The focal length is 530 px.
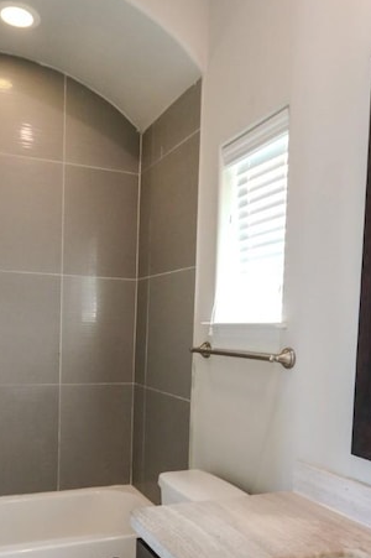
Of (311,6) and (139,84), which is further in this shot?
(139,84)

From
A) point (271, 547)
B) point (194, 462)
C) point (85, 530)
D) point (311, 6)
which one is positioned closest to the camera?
point (271, 547)

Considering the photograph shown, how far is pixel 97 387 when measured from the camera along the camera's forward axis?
2.81 m

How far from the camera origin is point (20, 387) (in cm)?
265

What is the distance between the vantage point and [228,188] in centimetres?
213

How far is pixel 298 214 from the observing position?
165 cm

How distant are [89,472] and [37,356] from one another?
2.25ft

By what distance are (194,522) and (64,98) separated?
7.63ft

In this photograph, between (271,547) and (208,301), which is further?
(208,301)

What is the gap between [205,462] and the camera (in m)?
2.05

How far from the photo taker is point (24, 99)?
9.15 feet

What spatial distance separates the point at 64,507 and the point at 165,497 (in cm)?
100

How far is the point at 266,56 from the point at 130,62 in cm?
89

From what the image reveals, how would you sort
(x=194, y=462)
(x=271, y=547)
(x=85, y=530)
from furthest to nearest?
(x=85, y=530)
(x=194, y=462)
(x=271, y=547)

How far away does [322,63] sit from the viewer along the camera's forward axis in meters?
1.62

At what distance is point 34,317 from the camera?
107 inches

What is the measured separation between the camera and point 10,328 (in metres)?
2.66

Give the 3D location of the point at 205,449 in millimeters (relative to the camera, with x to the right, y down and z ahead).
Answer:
(83, 698, 2059)

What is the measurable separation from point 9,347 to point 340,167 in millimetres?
1862

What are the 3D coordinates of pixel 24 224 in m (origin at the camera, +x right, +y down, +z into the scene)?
(-0.80, -0.25, 2.73)

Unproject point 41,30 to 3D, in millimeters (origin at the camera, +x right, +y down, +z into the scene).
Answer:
(-632, -1059, 2545)

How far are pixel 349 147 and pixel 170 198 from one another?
1236 mm

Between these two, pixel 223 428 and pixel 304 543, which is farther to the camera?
pixel 223 428
